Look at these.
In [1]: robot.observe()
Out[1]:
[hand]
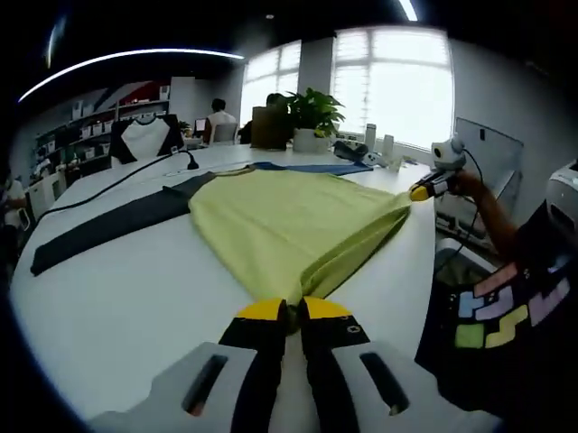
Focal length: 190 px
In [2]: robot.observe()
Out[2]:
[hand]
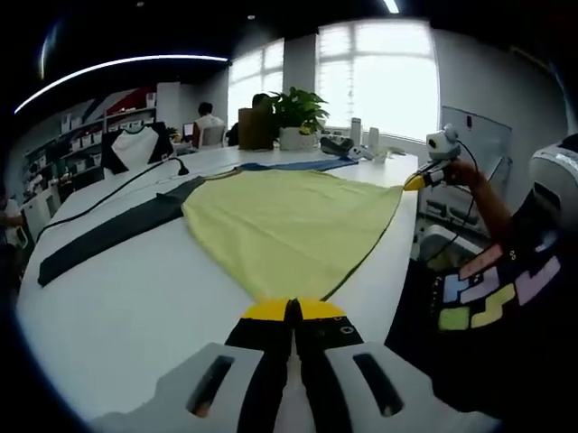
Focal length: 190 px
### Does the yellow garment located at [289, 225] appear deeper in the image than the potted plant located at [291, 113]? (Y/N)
N.

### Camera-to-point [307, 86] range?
About 94.8 inches.

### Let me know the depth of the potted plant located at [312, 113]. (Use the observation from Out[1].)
About 34.5 inches.

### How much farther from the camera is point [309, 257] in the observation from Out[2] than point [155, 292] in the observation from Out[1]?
2.8 inches.

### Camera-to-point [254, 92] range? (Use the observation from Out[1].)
About 134.7 inches.

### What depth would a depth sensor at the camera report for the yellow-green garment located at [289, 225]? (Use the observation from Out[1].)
About 9.0 inches.

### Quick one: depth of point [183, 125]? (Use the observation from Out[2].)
About 106.0 inches.

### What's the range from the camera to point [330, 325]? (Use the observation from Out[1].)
About 3.1 inches.

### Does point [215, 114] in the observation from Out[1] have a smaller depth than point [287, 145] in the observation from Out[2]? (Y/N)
N.

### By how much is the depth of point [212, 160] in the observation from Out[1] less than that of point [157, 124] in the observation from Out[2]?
8.3 inches.

